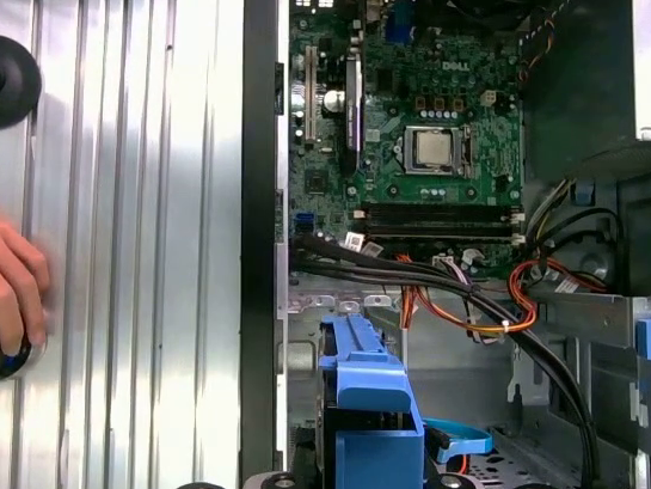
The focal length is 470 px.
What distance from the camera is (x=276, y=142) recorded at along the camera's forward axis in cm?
27.9

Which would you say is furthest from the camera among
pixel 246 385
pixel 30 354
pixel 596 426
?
pixel 30 354

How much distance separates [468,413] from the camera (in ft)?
1.462

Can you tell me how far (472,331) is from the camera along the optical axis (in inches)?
15.39

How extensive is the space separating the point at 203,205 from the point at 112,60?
15.8 cm

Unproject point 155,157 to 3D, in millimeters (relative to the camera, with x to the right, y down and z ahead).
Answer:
(-156, -80, 440)

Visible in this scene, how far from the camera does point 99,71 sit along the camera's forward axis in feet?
1.450

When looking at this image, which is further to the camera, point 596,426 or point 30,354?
point 30,354

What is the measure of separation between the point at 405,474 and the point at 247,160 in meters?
0.204

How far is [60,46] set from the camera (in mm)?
440

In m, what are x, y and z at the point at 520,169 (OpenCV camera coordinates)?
(0.189, -0.073, 0.456)

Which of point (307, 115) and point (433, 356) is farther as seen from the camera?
point (433, 356)

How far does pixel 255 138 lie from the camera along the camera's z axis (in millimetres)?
274

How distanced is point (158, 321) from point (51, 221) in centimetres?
13.1

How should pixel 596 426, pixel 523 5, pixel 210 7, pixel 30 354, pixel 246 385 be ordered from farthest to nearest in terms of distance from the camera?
pixel 210 7 → pixel 30 354 → pixel 523 5 → pixel 596 426 → pixel 246 385

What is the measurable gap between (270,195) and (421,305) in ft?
0.765

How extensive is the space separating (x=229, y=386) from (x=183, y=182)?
19.3cm

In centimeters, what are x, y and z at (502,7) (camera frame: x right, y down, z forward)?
(14.1, -18.8, 37.8)

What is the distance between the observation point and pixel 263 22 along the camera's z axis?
28.0 centimetres

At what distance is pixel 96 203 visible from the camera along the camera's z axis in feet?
1.421

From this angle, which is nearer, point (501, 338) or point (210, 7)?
point (501, 338)

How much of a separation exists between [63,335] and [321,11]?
37.6 centimetres

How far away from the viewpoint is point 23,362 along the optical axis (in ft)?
1.308
